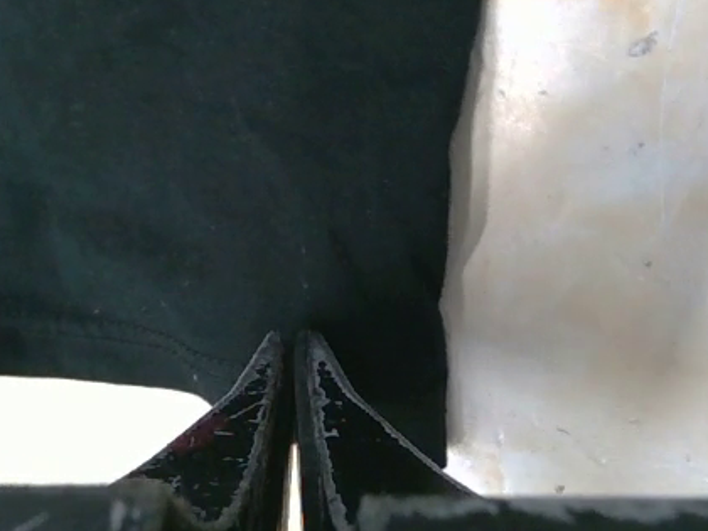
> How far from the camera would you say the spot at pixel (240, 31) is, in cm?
The camera is 13.7 cm from the spot at pixel (240, 31).
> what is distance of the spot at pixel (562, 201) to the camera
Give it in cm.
Somewhere near 12.2 cm.
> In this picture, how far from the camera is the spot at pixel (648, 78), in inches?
Roughly 4.3 in from the viewpoint.
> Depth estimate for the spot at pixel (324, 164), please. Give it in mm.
138 mm.
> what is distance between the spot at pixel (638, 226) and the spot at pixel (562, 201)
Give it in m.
0.012 m
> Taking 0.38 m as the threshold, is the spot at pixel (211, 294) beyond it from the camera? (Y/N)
N
